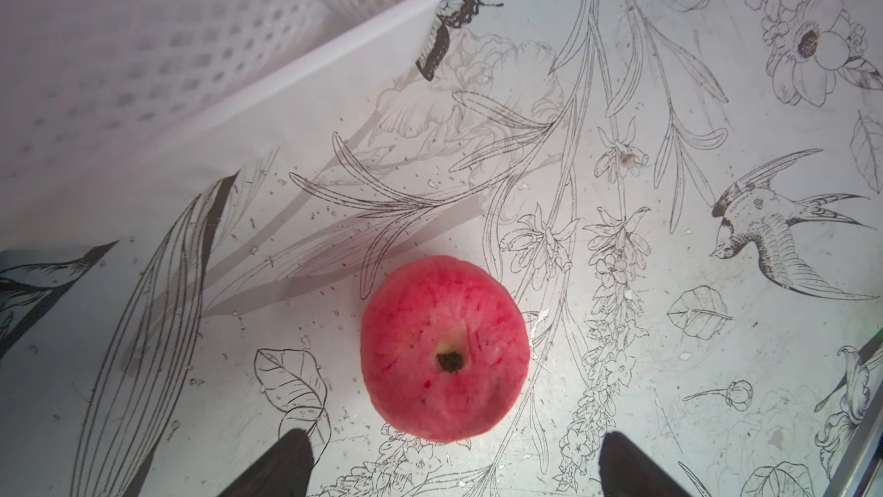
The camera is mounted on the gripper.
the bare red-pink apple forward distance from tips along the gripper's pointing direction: 3.4 cm
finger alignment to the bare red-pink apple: 0.5 cm left / 1.0 cm up
